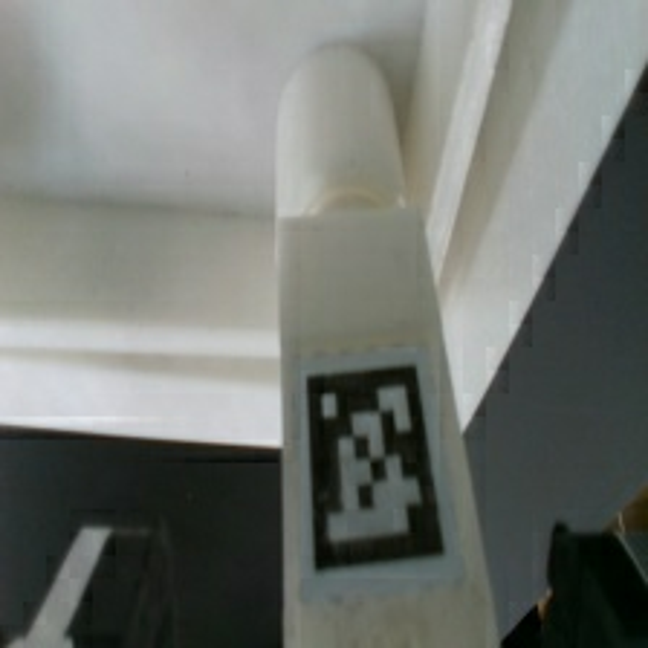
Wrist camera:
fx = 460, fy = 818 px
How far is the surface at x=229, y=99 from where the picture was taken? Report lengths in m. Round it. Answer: roughly 0.12 m
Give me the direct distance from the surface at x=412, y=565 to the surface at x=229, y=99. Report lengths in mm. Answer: roughly 86 mm
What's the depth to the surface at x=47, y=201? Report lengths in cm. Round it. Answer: roughly 13 cm
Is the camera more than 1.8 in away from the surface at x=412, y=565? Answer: yes
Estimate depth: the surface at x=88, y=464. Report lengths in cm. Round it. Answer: roughly 21 cm
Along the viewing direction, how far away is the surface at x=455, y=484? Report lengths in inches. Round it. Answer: roughly 3 in
